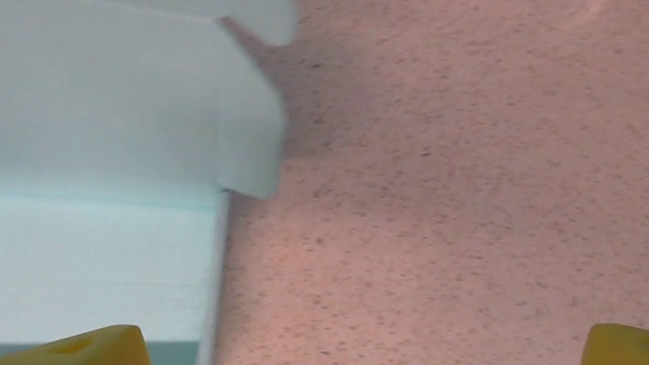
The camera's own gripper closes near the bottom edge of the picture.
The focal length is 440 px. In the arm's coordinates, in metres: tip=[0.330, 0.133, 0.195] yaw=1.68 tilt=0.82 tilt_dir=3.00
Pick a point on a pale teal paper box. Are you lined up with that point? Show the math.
Pale teal paper box: pixel (137, 115)
Spot straight below the gripper: (284, 340)
Error right in the image ≈ -0.077 m
Error up in the image ≈ 0.094 m
Image right, in the arm's axes = (cos(yaw), sin(yaw)) = (cos(1.68), sin(1.68)) = (-0.109, 0.994)
Image up, in the arm's axes = (-sin(yaw), cos(yaw)) = (-0.994, -0.109)
Move = error right * image right + error up * image up = -0.077 * (-0.109, 0.994) + 0.094 * (-0.994, -0.109) = (-0.085, -0.087) m
Goal = tip + move = (0.330, 0.133) + (-0.085, -0.087) = (0.245, 0.046) m
Length of the move = sqrt((-0.085)^2 + (-0.087)^2) = 0.122 m
Lined up (within 0.02 m)? 0.122 >= 0.02, so no
